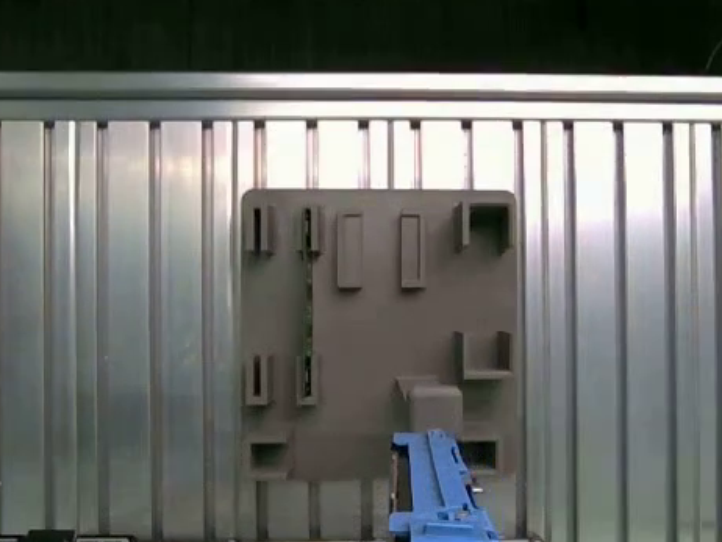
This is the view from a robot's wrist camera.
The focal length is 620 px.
Query: Checking: how far is the spot at pixel (x=128, y=264) from the grey fixture plate @ (x=371, y=322)?
Result: around 0.188 m
Query: Which has more distance from the camera: the grey fixture plate @ (x=371, y=322) or the spot at pixel (x=293, y=64)?
Result: the spot at pixel (x=293, y=64)
Query: how much deeper in the frame is the spot at pixel (x=574, y=66) than the spot at pixel (x=624, y=500)
Result: around 0.850 m
Query: Say which is nearer to the lens: the spot at pixel (x=28, y=7) or the spot at pixel (x=128, y=264).
Result: the spot at pixel (x=128, y=264)
Query: What is the depth value of the spot at pixel (x=57, y=171)?
Result: around 0.484 m
Query: How far apart, point to point, are the spot at pixel (x=574, y=66) and the spot at pixel (x=57, y=171)?
Result: around 1.127 m
Query: How far away from the viewer does the spot at pixel (x=255, y=7) sit?
Result: around 1.340 m
